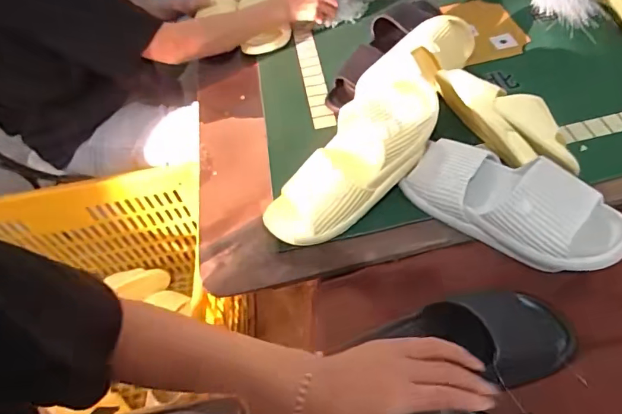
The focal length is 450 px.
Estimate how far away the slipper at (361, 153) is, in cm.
62.4
